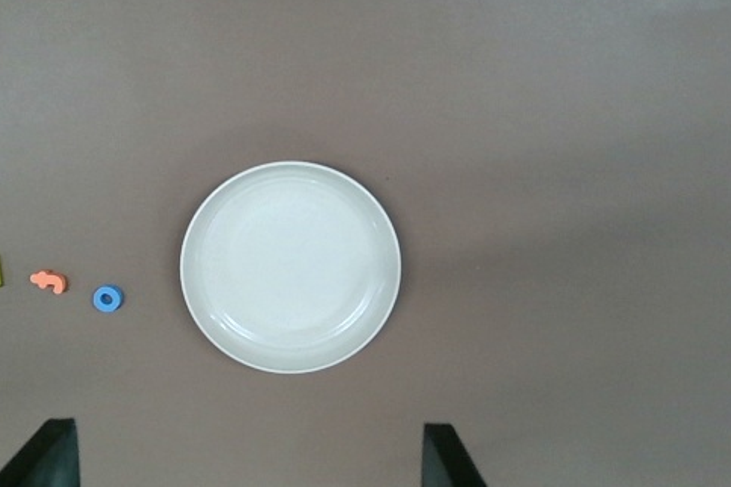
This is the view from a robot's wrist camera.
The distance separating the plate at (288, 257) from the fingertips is 382 millimetres.
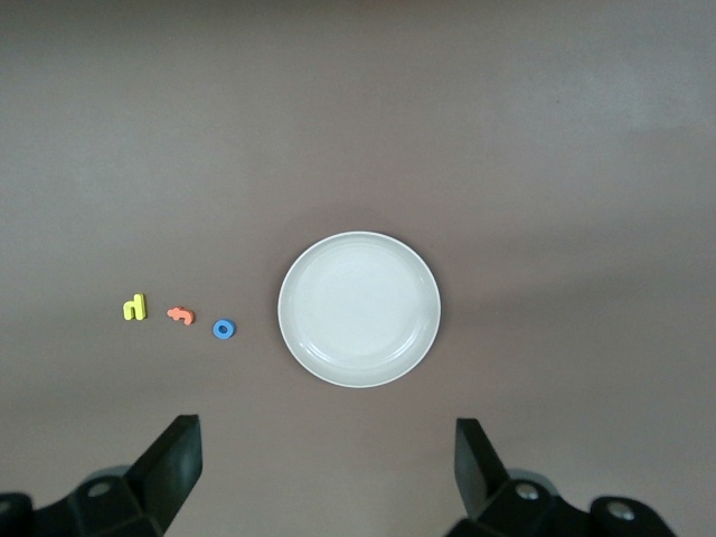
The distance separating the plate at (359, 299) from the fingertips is 384 millimetres.
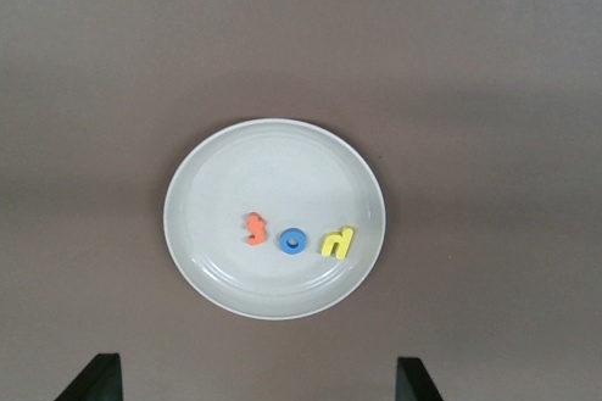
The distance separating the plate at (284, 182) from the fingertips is 276 millimetres.
